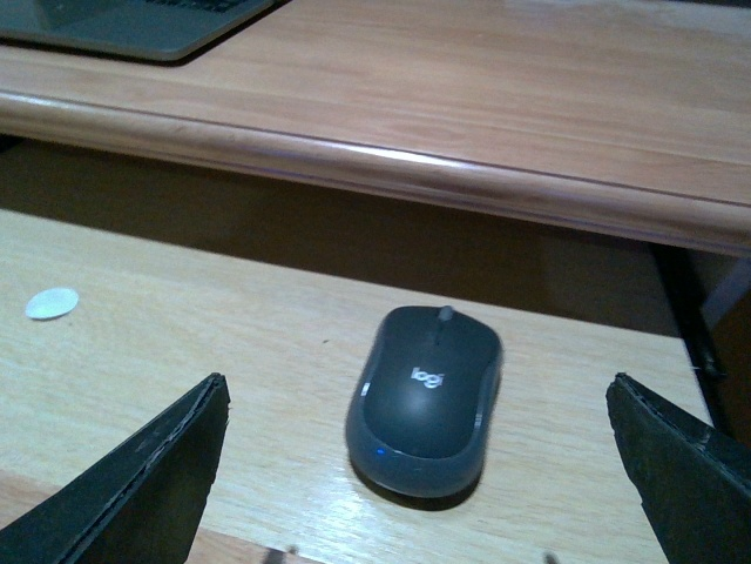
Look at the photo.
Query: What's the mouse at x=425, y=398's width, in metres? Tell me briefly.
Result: 0.055 meters, roughly.
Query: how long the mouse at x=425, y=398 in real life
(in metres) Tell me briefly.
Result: It's 0.084 meters long.
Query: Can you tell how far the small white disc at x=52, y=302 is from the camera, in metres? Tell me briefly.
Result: The small white disc at x=52, y=302 sits about 0.249 meters away.
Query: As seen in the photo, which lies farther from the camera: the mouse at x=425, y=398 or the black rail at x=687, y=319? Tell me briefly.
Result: Probably the black rail.
